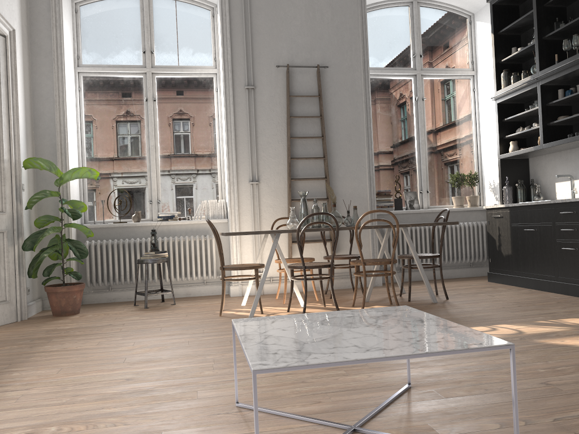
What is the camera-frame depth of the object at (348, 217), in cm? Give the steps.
Edges: (344, 200), (346, 226)
True size across the line of sight ~ 26.6 cm
Size in pixels = sqrt((346 - 344)**2 + (226 - 200)**2) = 26 px
Focal length ~ 500 px
Distance = focal length * true size / size in pixels = 500 * 26.6 / 26 = 511.5 cm
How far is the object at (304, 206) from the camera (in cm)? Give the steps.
Edges: (298, 191), (299, 223)
True size across the line of sight ~ 32.4 cm
Size in pixels = sqrt((299 - 298)**2 + (223 - 191)**2) = 32 px
Distance = focal length * true size / size in pixels = 500 * 32.4 / 32 = 506.2 cm
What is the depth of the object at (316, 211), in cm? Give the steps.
Edges: (316, 198), (316, 226)
True size across the line of sight ~ 28.6 cm
Size in pixels = 226 - 198 = 28 px
Distance = focal length * true size / size in pixels = 500 * 28.6 / 28 = 510.7 cm
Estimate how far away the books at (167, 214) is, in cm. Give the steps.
Edges: (158, 214), (177, 214)
True size across the line of sight ~ 24.6 cm
Size in pixels = 177 - 158 = 19 px
Distance = focal length * true size / size in pixels = 500 * 24.6 / 19 = 647.4 cm
